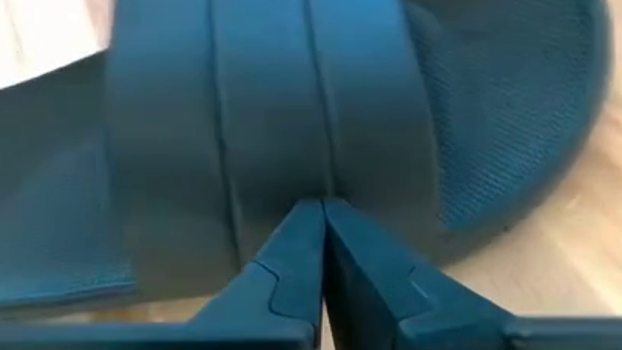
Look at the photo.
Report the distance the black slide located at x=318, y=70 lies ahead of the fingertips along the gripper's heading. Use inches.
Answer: Still 0.8in.
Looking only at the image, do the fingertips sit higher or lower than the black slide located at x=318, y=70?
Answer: The fingertips are lower in the image.
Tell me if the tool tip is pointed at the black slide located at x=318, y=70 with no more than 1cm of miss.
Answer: no
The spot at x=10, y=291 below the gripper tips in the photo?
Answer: Yes.
